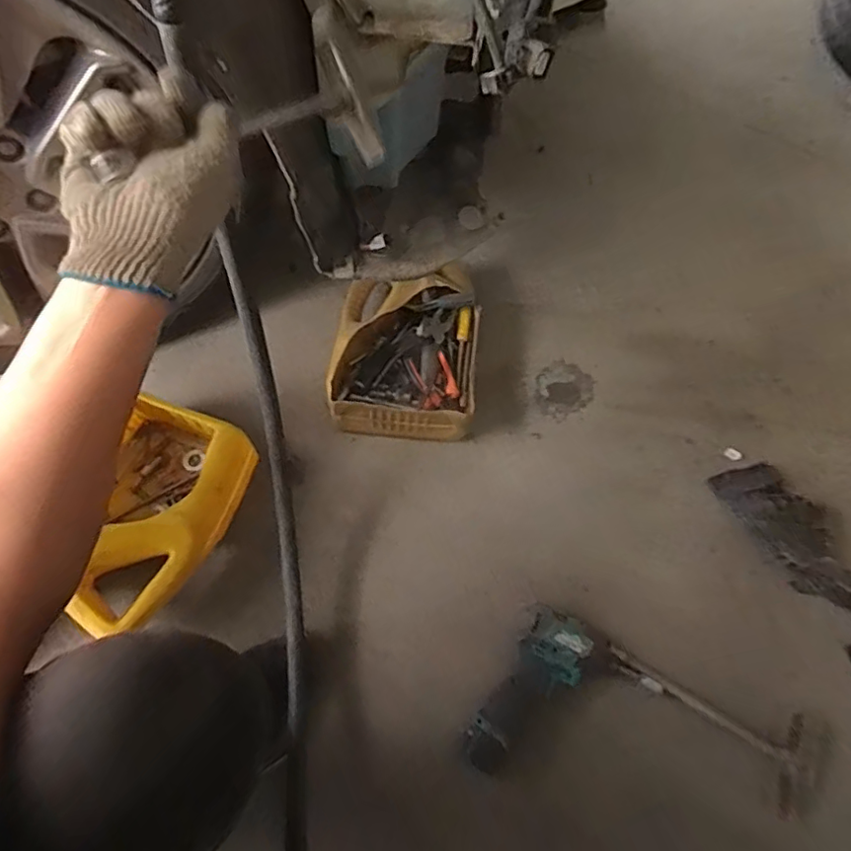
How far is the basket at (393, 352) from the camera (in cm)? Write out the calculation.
Opposite edges: (446, 265), (446, 441)
Real span ≈ 26.8 cm
Apparent span = 441 − 265 = 176 px
Focal length ≈ 560 px
Distance = focal length × real span / apparent span = 560 × 26.8 / 176 = 85.3 cm
